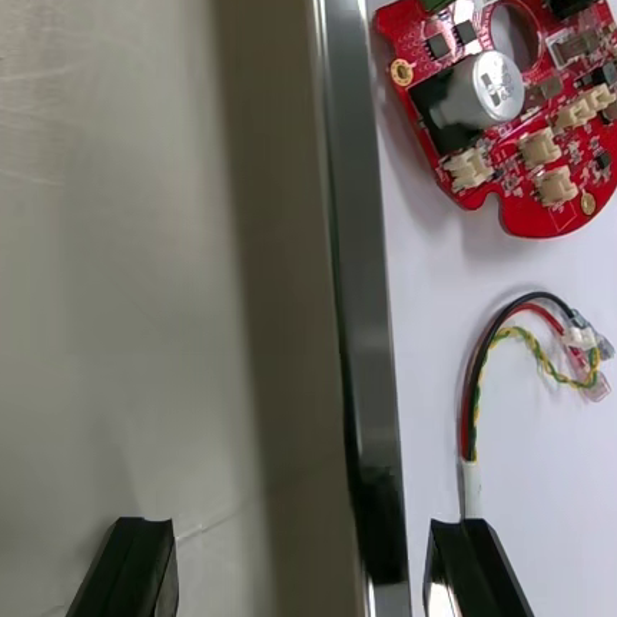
Q: Grasp planning: width of the silver capacitor at (488, 88) in inches? Reply in plain English.
A: Probably around 0.8 inches.
Q: Tell me which of the circuit board at (596, 158) and the silver capacitor at (488, 88) sits nearer to the lens. Reply in plain English.
A: Should be the silver capacitor.
